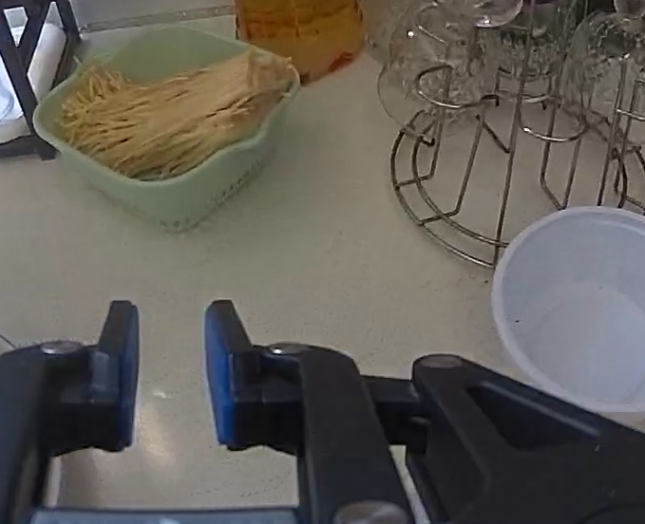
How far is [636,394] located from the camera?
327 millimetres

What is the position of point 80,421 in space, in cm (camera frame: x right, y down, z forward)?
(-3.2, 2.3, 9.0)

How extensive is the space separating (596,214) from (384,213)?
129mm

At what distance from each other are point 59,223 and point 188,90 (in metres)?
0.125

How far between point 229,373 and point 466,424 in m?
0.037

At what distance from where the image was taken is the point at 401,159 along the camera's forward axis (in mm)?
445

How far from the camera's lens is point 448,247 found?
39.2cm

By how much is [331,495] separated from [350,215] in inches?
14.06

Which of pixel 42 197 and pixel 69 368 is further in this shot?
pixel 42 197

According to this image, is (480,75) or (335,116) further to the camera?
(335,116)

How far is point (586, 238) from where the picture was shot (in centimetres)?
35.4

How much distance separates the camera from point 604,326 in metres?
0.357

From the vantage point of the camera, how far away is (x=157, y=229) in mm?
417

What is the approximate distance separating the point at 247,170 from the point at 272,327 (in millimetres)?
101

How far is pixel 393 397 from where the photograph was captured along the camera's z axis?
9.5cm

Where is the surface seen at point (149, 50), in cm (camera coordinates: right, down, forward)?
(-11.5, -14.3, 44.9)

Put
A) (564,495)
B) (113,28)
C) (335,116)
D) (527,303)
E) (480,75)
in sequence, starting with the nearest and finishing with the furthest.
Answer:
(564,495)
(527,303)
(480,75)
(335,116)
(113,28)

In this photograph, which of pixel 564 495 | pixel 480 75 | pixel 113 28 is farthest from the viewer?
pixel 113 28

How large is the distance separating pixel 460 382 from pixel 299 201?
34.1 cm

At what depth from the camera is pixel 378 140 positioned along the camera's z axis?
461 millimetres

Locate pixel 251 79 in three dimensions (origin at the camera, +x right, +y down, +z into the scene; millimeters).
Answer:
(-36, -96, 359)

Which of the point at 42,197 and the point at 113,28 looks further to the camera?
the point at 113,28

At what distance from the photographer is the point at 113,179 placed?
14.17 inches
